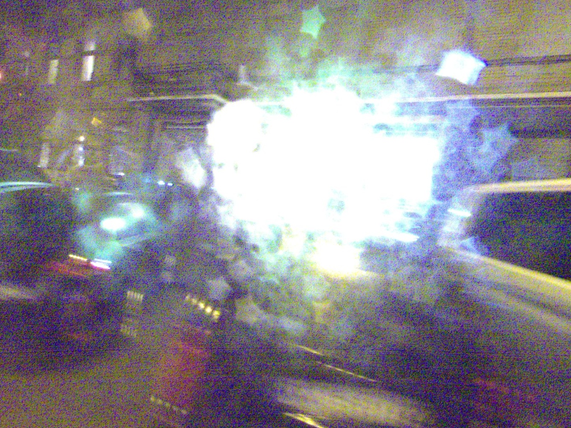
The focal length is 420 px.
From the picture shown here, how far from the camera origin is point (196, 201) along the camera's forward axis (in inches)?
373

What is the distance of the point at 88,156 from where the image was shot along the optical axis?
54.5 ft

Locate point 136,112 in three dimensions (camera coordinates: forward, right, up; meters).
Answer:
(15.54, -5.69, 3.70)

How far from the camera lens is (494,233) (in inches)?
143

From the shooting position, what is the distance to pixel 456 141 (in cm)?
1059

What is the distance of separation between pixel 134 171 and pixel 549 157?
12.8 m

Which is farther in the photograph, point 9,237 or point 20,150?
point 20,150

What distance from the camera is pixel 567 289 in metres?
2.78

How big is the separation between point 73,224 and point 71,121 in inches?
644

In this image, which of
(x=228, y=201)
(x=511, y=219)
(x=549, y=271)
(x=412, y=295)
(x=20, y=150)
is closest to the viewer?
(x=412, y=295)

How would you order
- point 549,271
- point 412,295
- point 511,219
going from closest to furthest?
point 412,295 < point 549,271 < point 511,219

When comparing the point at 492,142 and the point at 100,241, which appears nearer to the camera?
the point at 100,241

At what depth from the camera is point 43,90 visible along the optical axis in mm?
18245

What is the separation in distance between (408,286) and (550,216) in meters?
1.31

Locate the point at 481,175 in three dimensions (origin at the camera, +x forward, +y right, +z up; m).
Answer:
(10.29, 4.53, 0.85)

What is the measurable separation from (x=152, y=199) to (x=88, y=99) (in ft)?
30.4

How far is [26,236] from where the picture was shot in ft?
10.2

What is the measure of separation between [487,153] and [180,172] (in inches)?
366

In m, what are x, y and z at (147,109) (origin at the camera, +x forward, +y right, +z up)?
(14.32, -4.85, 3.49)

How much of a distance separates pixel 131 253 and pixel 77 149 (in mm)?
15861

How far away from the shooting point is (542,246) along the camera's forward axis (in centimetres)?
313

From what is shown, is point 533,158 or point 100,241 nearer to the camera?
point 100,241

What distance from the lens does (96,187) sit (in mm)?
11001
